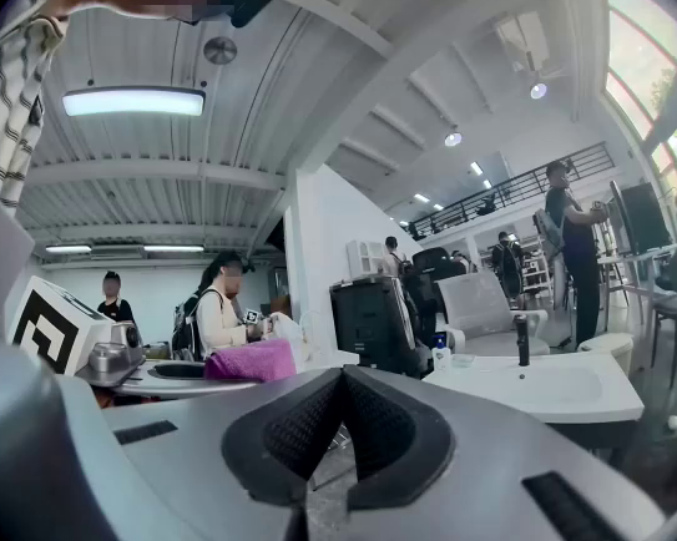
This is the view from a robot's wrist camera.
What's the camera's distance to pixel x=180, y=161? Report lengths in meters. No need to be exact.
Around 1.61 m.
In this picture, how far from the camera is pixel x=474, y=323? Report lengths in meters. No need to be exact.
The camera is 1.07 m from pixel x=474, y=323.
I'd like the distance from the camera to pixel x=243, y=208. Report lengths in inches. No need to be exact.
Approximately 115 in.
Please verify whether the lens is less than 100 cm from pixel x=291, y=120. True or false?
false
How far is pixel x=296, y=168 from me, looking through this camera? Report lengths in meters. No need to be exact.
Somewhere near 1.96 m.
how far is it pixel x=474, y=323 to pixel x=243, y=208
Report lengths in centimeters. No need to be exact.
approx 341 cm
